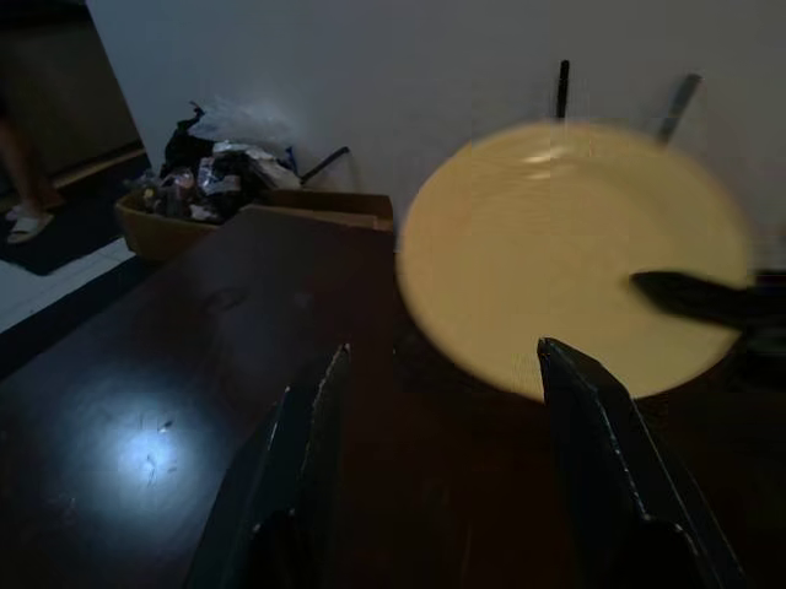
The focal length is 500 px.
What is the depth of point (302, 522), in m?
0.068
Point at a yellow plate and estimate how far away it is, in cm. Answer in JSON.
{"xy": [572, 250], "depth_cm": 30.8}
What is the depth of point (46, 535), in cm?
31.6
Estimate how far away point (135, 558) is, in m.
0.297
